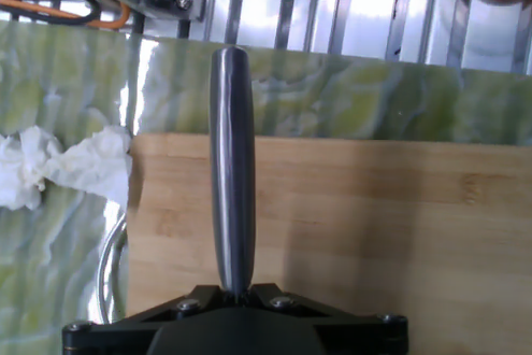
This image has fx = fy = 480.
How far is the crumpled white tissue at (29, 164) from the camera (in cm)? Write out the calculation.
Actual size ≈ 6.6 cm
Opposite edges: (25, 129), (35, 208)
Size in the image = √((35 - 25)² + (208 - 129)²) = 80 px
Depth = focal length × actual size / size in the image = 480 × 6.6 / 80 = 39.6 cm
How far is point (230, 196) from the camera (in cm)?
15.3
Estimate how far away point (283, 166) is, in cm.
34.0
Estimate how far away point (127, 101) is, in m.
0.39
